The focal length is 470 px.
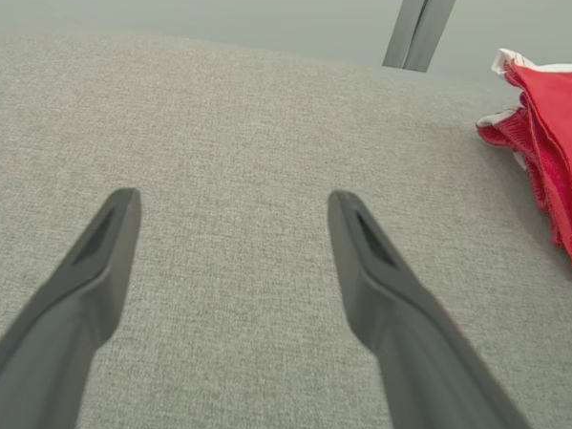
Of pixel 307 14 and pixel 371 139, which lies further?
pixel 307 14

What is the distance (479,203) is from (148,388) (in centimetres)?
22.3

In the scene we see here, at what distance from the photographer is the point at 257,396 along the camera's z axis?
19.1cm

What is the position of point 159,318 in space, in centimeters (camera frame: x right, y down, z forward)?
(-5.6, 4.6, 20.4)

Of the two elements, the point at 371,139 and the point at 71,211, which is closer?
the point at 71,211

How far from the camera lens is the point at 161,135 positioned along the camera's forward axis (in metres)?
0.298

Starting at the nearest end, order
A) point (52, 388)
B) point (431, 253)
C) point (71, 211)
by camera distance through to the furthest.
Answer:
point (52, 388), point (71, 211), point (431, 253)

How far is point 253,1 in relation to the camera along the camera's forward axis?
71.3 cm

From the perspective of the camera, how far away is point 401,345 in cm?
7.6

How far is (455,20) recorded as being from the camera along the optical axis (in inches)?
29.05

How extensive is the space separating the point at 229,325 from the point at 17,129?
19.6 cm

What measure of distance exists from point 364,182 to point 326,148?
0.126ft

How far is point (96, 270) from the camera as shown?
0.078 m

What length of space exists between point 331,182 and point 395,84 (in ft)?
0.624

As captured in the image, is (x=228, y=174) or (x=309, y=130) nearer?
(x=228, y=174)

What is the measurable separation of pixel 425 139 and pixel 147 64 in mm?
233

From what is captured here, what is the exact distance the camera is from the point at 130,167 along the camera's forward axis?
0.268m

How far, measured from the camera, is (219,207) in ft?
0.843

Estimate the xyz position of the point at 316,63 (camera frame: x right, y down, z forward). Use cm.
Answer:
(3.0, -14.6, 44.7)

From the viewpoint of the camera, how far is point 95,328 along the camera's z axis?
0.078 m

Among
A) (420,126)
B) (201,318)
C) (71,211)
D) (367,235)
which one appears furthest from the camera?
(420,126)

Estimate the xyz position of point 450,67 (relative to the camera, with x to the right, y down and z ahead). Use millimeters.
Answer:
(269, -243, 786)

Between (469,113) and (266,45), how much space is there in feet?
1.459
